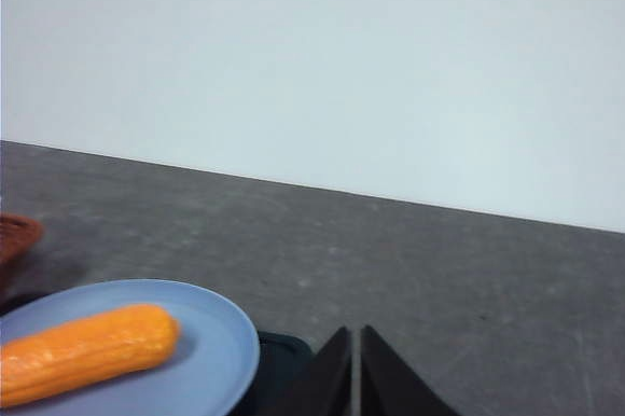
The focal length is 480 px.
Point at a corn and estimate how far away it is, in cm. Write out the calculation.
Position in the image: (84, 351)
Edges: (76, 319), (94, 383)
Apparent span = √((94 - 76)² + (383 - 319)²) = 66 px
Physical span ≈ 4.6 cm
Distance = focal length · physical span / apparent span = 480 · 4.6 / 66 = 33.5 cm
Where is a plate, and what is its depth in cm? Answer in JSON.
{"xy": [205, 376], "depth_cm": 36.0}
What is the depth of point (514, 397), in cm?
39.7
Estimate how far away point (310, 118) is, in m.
0.725
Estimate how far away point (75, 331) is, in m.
0.335
